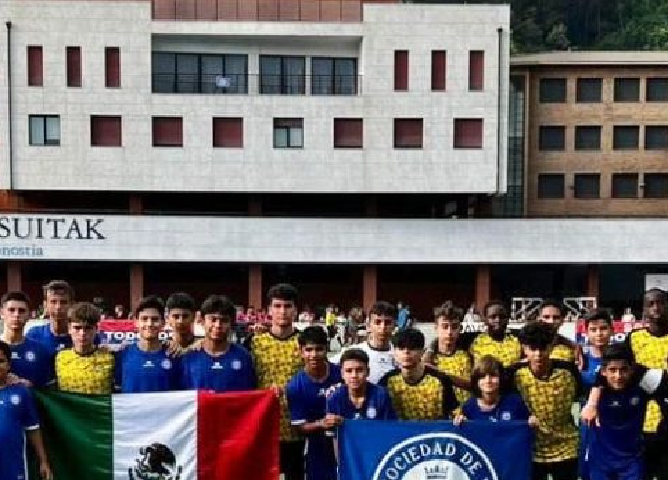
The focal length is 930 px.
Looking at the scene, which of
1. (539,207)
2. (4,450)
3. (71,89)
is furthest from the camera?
(539,207)

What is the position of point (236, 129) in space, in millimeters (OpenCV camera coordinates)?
(-4193, -4728, 39992)

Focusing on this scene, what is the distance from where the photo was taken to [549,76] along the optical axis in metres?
55.5

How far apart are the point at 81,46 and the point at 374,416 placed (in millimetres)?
35886

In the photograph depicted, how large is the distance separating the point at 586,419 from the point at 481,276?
112 feet

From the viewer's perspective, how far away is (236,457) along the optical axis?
6.78 metres

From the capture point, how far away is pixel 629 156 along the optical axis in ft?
183

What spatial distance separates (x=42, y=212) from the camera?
123ft

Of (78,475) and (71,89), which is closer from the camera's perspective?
(78,475)

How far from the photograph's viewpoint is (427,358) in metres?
7.46

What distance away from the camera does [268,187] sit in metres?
40.0

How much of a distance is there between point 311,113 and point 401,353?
3386 centimetres

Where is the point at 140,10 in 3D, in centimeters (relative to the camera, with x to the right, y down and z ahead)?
(-821, -973, 3958)

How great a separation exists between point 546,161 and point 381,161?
1915 cm

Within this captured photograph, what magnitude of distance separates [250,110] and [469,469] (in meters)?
34.5

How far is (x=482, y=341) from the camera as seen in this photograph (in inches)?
306

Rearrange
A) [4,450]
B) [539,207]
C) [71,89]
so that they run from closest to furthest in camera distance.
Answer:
[4,450], [71,89], [539,207]

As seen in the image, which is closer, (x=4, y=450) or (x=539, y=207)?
(x=4, y=450)

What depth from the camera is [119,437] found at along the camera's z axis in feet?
22.1

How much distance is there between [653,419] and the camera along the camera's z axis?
6522 millimetres

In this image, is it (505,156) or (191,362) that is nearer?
(191,362)

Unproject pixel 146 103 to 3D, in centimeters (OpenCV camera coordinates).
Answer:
(-795, -578, 3947)

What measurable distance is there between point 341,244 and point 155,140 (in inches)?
358
